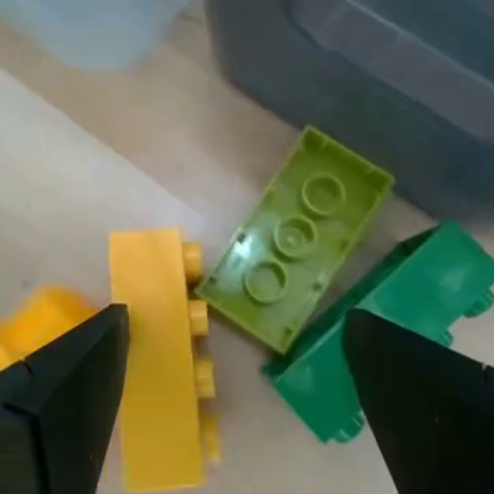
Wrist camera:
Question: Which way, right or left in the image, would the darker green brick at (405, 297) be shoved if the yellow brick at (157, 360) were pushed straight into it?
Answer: right

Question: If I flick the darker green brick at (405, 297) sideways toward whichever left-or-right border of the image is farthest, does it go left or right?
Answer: left

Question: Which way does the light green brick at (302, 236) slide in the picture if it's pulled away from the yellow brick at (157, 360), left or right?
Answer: right

